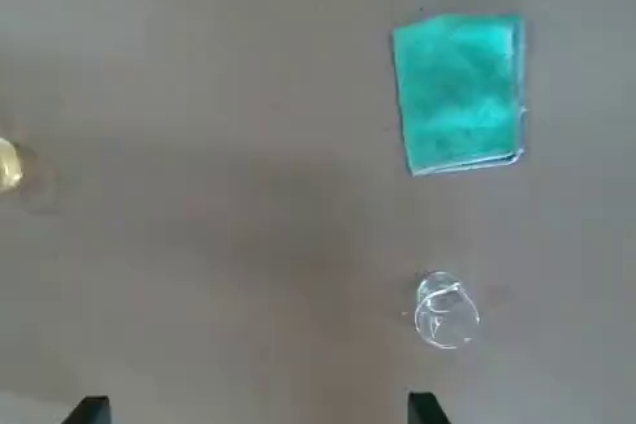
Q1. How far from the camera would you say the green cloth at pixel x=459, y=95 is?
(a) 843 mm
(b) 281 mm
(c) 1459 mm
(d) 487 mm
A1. (d) 487 mm

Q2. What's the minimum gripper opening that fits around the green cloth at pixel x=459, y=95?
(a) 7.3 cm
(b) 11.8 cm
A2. (b) 11.8 cm

